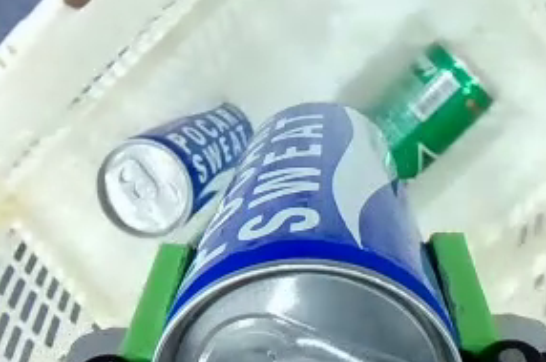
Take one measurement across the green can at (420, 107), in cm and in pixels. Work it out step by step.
Actual size ≈ 4.7 cm
Edge pixels: (395, 82), (453, 140)
Size in the image = √((453 - 395)² + (140 - 82)²) = 82 px
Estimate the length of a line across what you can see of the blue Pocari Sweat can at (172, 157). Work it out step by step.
Actual size ≈ 4.4 cm
Edge pixels: (158, 129), (198, 209)
Size in the image = √((198 - 158)² + (209 - 129)²) = 89 px
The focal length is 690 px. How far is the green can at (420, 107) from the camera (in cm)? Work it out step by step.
Depth = focal length × actual size / size in the image = 690 × 4.7 / 82 = 39.5 cm
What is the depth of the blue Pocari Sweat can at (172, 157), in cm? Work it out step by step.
Depth = focal length × actual size / size in the image = 690 × 4.4 / 89 = 34.1 cm
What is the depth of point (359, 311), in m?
0.106
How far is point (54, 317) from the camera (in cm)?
43.1
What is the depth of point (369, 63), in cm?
43.5
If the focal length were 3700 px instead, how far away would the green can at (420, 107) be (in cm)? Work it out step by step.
Depth = focal length × actual size / size in the image = 3700 × 4.7 / 82 = 212.1 cm
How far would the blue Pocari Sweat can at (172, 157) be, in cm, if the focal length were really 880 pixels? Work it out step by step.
Depth = focal length × actual size / size in the image = 880 × 4.4 / 89 = 43.5 cm
